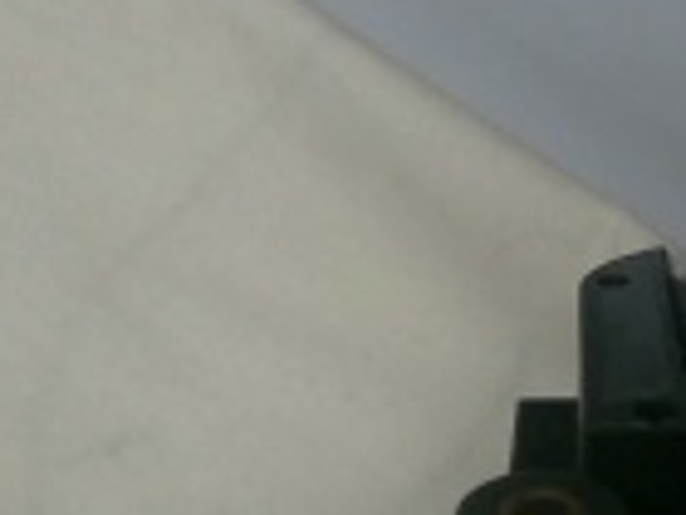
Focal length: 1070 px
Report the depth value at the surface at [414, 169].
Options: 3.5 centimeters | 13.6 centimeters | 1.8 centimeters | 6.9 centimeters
13.6 centimeters
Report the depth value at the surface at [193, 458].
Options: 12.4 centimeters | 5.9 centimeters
12.4 centimeters
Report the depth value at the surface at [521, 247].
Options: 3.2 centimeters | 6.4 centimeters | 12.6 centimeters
12.6 centimeters
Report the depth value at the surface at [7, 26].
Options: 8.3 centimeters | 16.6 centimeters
16.6 centimeters
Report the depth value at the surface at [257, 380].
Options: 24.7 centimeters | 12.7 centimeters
12.7 centimeters
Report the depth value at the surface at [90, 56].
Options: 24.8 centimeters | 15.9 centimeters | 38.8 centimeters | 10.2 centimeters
15.9 centimeters
